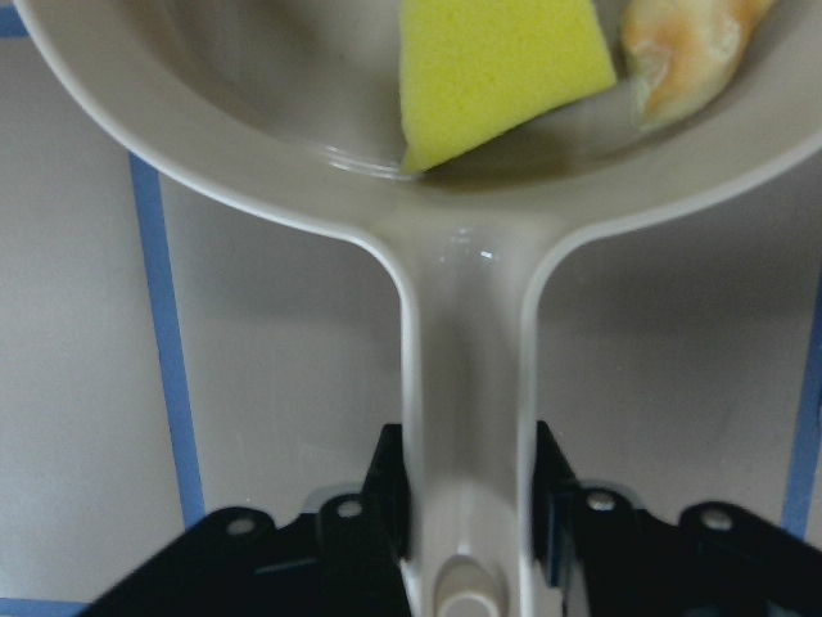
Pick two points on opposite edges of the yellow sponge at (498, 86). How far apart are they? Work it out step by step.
True span ≈ 5.9 cm
Edges: (401, 86), (610, 86)
Apparent span = 610 - 401 = 209 px
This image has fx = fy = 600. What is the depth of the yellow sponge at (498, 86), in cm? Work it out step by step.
Distance from the camera = focal length × true span / apparent span = 600 × 5.9 / 209 = 16.9 cm
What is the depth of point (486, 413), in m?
0.15
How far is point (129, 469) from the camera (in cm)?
23.9
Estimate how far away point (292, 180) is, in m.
0.17
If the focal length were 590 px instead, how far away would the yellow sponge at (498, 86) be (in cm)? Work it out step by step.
Distance from the camera = focal length × true span / apparent span = 590 × 5.9 / 209 = 16.7 cm
